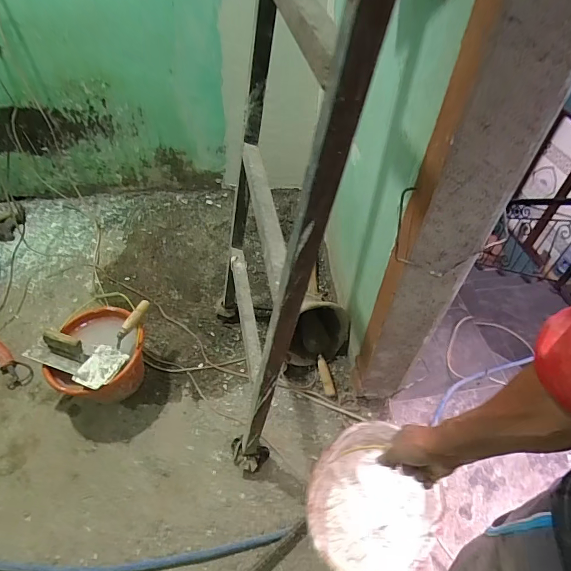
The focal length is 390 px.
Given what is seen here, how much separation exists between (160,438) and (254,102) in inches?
37.79

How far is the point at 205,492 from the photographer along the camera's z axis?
1.073 metres

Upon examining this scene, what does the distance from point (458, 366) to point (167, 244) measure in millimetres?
1569

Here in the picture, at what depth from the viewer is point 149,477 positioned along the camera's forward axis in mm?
1091

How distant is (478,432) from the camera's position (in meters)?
0.483

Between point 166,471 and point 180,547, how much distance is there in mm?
192

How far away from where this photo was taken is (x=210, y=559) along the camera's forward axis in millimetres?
976

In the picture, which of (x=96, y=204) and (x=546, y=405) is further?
(x=96, y=204)

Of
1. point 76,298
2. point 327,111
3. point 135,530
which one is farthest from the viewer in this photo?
point 76,298

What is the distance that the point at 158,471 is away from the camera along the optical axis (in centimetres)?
110.2

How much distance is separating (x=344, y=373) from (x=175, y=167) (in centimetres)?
125.1

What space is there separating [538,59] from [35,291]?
170.2 centimetres

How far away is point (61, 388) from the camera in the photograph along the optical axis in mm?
1073

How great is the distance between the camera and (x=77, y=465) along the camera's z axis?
111.6cm

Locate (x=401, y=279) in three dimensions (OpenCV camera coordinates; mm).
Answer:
(239, -13, 802)

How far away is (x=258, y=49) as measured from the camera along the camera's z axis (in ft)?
2.500

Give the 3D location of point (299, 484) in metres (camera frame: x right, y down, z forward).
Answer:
(0.041, 0.560, 1.100)

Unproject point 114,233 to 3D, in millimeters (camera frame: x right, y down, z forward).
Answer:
(-768, -232, 1758)

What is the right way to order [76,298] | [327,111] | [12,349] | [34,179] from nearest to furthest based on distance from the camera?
[327,111]
[12,349]
[76,298]
[34,179]

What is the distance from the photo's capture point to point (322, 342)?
4.293ft

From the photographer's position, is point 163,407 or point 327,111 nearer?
point 327,111

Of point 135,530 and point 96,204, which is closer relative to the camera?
point 135,530

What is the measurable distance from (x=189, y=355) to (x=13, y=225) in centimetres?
104.3
